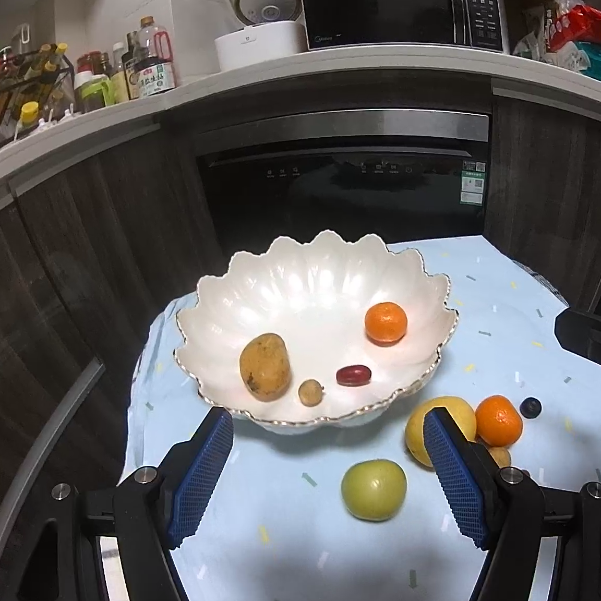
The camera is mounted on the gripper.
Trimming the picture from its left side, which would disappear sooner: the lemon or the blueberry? The lemon.
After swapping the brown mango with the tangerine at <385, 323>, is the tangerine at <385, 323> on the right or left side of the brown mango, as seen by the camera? Left.
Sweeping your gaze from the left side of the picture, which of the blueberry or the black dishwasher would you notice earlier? The black dishwasher.
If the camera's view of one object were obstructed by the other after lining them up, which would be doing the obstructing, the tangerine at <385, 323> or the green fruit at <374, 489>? The green fruit.
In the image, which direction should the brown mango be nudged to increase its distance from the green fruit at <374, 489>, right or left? Left.
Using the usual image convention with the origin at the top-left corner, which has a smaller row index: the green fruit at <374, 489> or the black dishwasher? The black dishwasher.
